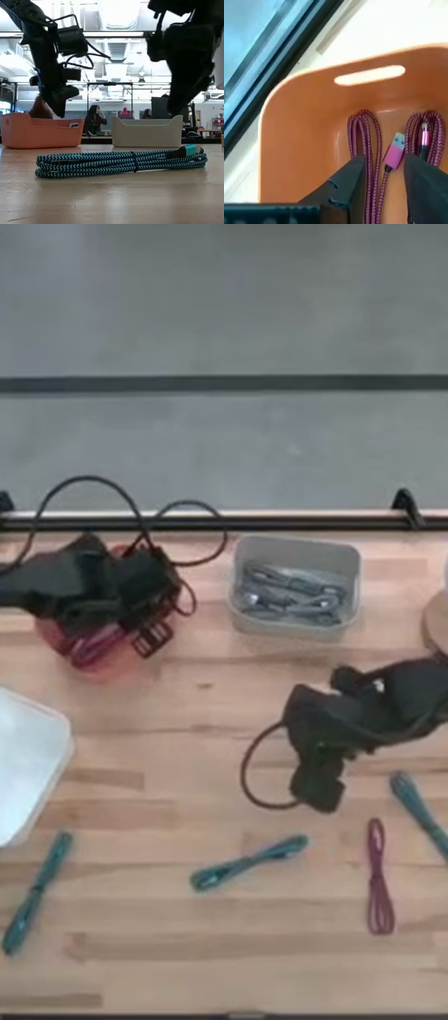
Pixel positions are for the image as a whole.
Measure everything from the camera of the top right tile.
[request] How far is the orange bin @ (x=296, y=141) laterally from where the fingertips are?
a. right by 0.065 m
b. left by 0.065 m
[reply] b
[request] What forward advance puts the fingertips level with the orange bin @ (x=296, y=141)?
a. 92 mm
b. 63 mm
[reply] b
